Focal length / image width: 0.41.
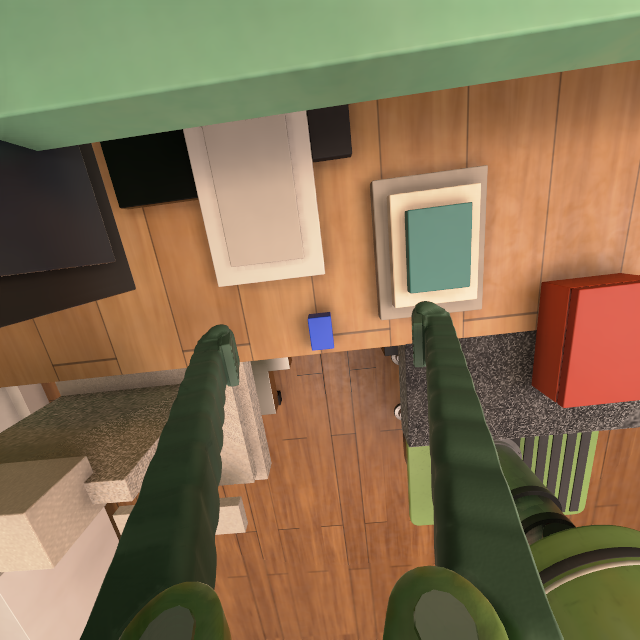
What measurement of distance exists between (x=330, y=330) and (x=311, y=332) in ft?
0.108

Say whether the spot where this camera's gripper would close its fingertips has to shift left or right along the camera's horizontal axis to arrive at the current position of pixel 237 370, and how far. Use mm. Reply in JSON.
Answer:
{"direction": "left", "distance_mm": 63}

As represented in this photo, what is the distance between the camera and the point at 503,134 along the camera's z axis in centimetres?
42.4

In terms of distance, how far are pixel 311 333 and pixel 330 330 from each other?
33 mm

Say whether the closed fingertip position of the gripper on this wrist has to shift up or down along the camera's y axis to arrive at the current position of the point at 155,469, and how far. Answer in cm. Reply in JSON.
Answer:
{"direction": "down", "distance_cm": 3.4}

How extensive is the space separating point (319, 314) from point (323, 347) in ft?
0.191

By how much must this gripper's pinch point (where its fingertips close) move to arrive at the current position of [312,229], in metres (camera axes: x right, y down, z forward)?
(-0.014, -0.155, 0.209)

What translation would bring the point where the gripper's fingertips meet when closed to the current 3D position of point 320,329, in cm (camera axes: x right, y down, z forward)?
(-0.2, 0.3, 25.1)

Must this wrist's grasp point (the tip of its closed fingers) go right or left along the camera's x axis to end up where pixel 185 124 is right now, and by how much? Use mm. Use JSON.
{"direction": "left", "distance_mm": 91}

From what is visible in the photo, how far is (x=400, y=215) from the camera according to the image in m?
0.414

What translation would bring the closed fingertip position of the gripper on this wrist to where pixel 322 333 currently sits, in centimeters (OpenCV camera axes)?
(0.2, 1.0, 25.3)

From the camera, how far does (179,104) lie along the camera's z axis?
0.523ft

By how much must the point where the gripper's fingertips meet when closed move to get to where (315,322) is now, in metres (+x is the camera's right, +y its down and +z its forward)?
(-0.010, -0.009, 0.248)

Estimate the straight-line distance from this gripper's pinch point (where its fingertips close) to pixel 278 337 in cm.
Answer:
30.0

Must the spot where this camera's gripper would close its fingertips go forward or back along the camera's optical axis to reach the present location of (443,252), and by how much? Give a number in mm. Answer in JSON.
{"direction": "forward", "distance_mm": 177}

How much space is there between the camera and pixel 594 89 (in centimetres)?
40.6

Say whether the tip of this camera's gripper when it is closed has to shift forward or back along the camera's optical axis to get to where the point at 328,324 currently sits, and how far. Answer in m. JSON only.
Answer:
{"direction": "forward", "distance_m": 0.248}

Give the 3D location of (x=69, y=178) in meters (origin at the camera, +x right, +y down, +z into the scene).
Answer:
(-0.194, -0.110, 0.219)

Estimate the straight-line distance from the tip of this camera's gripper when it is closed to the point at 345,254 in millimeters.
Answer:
277

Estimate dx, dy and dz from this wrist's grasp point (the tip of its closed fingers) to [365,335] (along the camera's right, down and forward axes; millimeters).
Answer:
(81, 15, 285)
